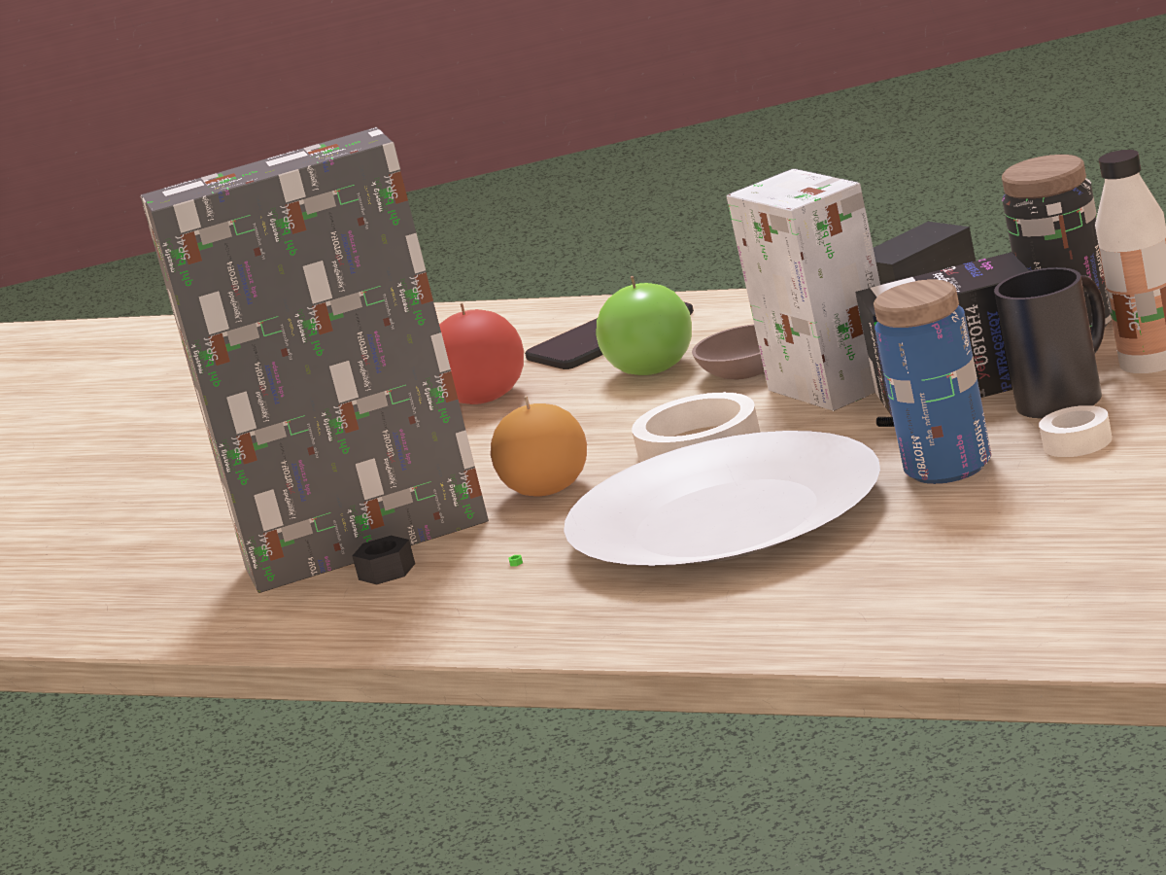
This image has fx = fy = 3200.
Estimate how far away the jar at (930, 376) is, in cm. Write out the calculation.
Physical size ≈ 14.7 cm
Opposite edges: (912, 282), (951, 482)
Size in the image = √((951 - 912)² + (482 - 282)²) = 204 px
Distance = focal length × physical size / size in the image = 3200 × 14.7 / 204 = 230.6 cm
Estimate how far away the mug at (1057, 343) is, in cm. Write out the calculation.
Physical size ≈ 10.9 cm
Opposite edges: (1043, 269), (1069, 406)
Size in the image = √((1069 - 1043)² + (406 - 269)²) = 139 px
Distance = focal length × physical size / size in the image = 3200 × 10.9 / 139 = 250.9 cm
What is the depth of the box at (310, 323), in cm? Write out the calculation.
Physical size ≈ 29.9 cm
Opposite edges: (264, 159), (371, 539)
Size in the image = √((371 - 264)² + (539 - 159)²) = 395 px
Distance = focal length × physical size / size in the image = 3200 × 29.9 / 395 = 242.2 cm
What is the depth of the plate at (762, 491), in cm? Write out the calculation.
Physical size ≈ 23.5 cm
Opposite edges: (564, 531), (879, 468)
Size in the image = √((879 - 564)² + (531 - 468)²) = 321 px
Distance = focal length × physical size / size in the image = 3200 × 23.5 / 321 = 234.3 cm
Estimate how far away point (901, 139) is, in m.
5.411
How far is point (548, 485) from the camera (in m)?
2.455
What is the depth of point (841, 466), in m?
2.363
